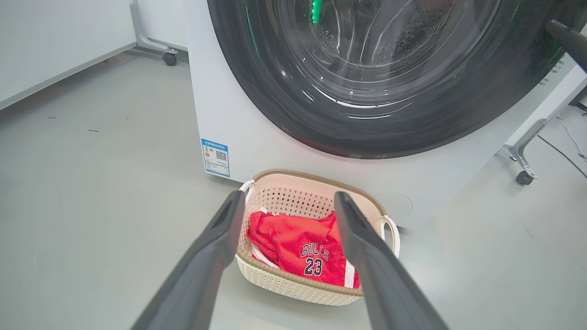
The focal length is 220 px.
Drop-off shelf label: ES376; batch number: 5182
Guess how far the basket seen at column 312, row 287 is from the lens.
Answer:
32.4 cm
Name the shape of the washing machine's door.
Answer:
Round
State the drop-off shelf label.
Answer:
The drop-off shelf label is ES376.
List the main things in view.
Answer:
Washing machine, basket, red jersey, casters, gripper fingers
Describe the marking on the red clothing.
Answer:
It has the number 23 in dark digits with a light outline, below some lettering.
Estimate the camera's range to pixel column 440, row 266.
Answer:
51.3 cm
